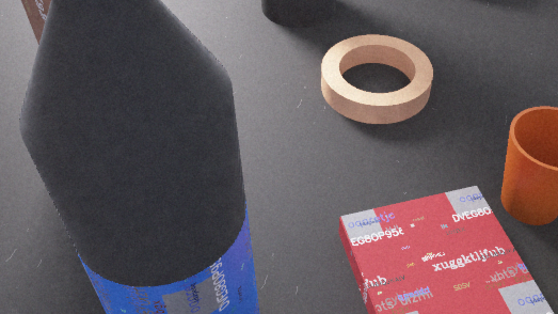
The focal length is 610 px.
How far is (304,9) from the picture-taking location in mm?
665

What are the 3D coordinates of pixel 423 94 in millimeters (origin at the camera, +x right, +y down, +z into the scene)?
(137, -60, 568)

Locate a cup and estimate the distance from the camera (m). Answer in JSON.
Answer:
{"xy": [553, 145], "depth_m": 0.486}

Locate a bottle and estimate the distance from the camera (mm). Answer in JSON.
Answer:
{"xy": [142, 162], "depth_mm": 231}

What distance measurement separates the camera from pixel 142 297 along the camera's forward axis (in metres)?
0.296

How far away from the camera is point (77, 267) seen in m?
0.481

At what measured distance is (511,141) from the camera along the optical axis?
1.471ft

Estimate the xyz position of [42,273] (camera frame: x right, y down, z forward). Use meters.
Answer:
(-0.180, 0.088, 0.478)

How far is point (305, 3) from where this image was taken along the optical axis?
660 mm

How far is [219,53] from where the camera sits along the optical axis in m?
0.655

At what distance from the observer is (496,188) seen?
0.515m

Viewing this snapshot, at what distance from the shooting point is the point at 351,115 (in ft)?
1.892
